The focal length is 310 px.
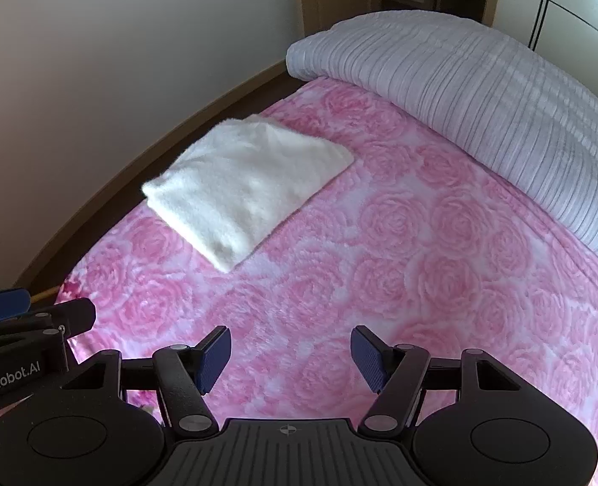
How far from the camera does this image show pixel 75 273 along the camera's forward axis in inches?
19.99

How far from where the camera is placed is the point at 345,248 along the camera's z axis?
1.635ft

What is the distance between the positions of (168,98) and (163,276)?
1.141 metres

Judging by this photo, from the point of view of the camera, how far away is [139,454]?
42 millimetres

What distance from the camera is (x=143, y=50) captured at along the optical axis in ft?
3.353

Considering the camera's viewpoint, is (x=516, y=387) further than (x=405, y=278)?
No

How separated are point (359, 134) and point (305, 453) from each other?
655mm

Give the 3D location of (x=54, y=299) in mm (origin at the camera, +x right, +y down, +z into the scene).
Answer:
(-1088, 240, 1083)

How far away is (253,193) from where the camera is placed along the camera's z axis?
1.724 feet

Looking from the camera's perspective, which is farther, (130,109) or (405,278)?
(130,109)

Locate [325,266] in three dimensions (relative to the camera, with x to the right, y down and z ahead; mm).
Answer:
(40, 36, 484)

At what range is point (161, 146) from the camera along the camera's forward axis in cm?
140.3

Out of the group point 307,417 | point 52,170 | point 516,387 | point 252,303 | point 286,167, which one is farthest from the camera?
point 52,170

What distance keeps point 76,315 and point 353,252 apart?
15.60 inches

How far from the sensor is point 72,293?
0.486 m

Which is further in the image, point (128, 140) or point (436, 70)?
point (128, 140)

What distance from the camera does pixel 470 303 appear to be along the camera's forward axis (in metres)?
0.442

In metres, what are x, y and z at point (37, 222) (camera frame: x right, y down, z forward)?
(-1.171, -0.113, 1.057)

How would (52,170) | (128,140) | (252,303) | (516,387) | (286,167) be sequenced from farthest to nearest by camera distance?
(128,140) → (52,170) → (286,167) → (252,303) → (516,387)

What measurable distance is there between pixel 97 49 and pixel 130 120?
0.389 m

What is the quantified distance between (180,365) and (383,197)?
0.514 m

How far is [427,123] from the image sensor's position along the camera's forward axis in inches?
24.65

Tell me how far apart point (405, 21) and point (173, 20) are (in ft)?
3.093
